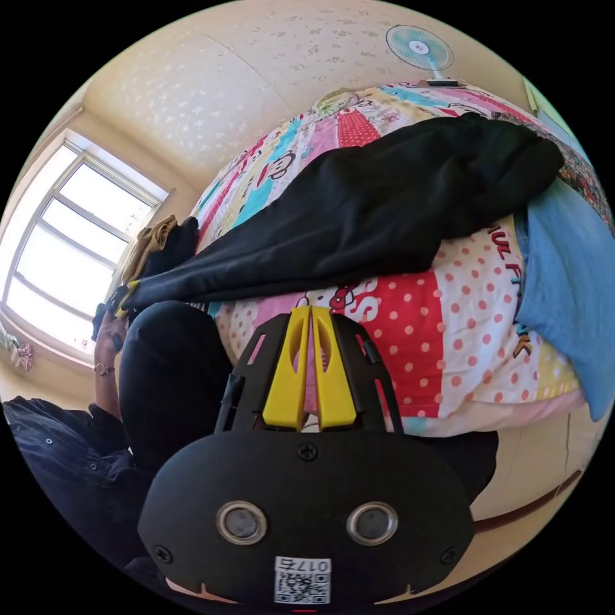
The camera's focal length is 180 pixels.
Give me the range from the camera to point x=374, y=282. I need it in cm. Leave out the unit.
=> 15.9
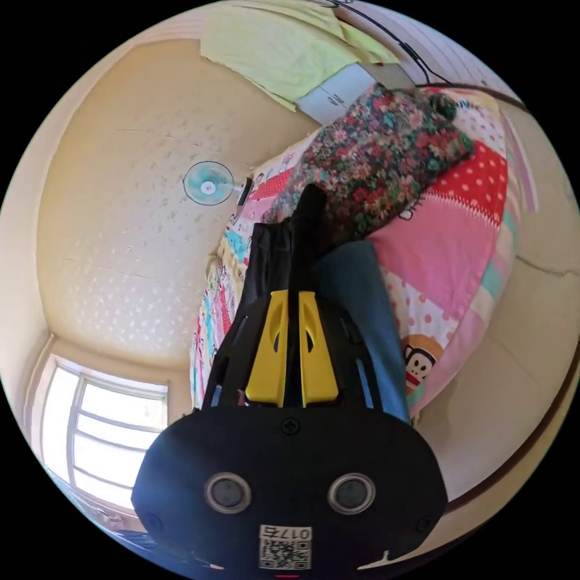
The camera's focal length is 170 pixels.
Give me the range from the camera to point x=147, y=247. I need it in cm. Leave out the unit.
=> 114.2
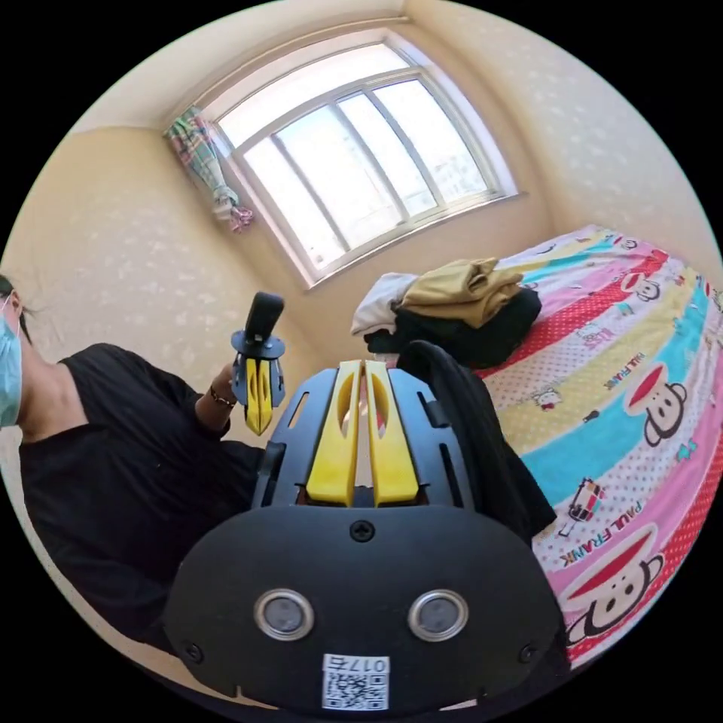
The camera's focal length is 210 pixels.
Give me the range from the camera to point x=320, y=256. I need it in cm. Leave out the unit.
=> 144.5
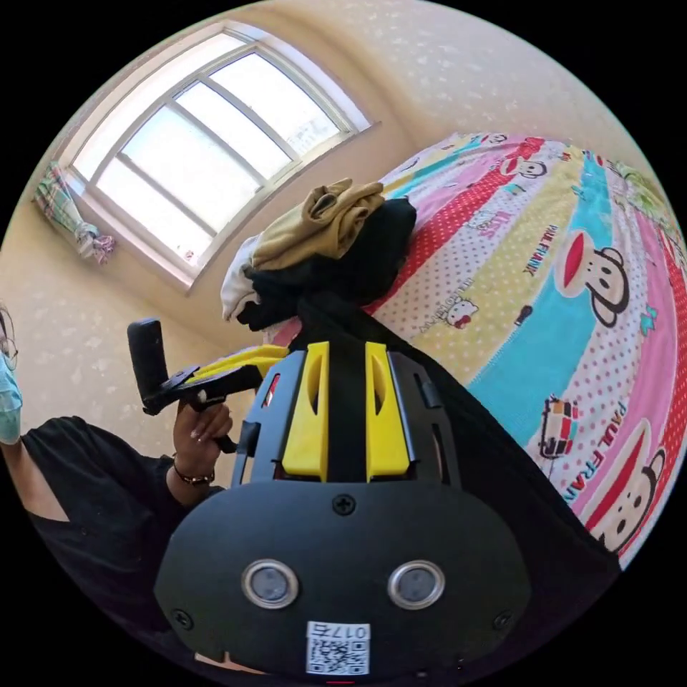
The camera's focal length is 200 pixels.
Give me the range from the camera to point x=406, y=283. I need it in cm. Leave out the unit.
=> 37.3
